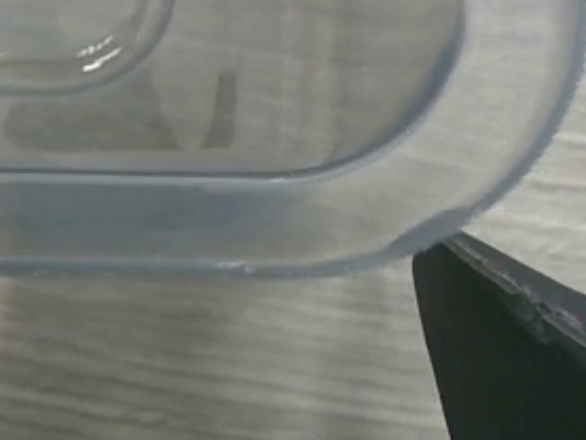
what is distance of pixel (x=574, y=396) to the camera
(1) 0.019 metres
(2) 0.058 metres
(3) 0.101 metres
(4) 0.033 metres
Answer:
(3)
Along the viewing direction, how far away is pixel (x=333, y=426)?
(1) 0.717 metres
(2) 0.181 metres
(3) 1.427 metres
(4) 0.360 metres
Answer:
(2)
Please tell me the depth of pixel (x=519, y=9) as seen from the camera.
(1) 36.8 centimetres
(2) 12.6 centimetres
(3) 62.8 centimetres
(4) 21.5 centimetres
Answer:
(4)
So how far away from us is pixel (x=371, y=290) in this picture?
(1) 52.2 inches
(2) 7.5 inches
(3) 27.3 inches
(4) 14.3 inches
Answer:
(2)
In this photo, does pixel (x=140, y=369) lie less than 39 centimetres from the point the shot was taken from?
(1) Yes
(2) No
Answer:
(1)
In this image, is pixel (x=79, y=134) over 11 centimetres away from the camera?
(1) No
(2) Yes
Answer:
(2)
